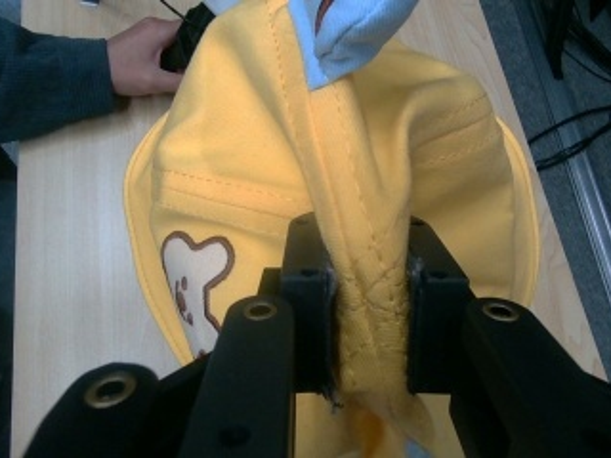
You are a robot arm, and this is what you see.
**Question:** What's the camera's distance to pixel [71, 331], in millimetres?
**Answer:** Approx. 401 mm.

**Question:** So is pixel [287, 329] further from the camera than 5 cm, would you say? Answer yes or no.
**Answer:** Yes.

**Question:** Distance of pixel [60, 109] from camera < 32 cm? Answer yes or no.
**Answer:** No.

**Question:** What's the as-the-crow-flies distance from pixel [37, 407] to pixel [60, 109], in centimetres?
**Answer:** Approx. 29.1 cm.

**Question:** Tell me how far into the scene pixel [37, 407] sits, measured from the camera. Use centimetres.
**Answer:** Approx. 37.9 cm.

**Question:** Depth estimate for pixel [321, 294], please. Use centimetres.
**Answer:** Approx. 7.8 cm.

